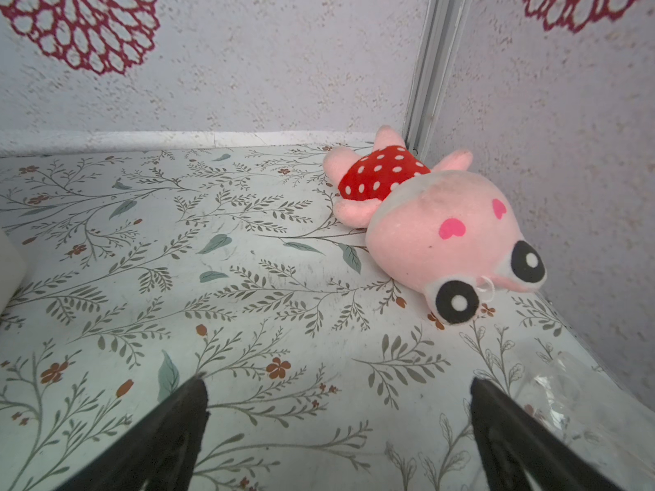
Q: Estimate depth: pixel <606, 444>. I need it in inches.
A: 6.3
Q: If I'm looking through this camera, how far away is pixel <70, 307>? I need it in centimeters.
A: 21.5
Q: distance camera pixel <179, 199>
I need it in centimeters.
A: 31.5
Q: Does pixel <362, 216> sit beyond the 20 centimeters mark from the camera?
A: yes
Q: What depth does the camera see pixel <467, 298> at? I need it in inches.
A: 7.1
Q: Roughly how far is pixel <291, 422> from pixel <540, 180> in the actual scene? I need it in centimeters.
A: 32.9
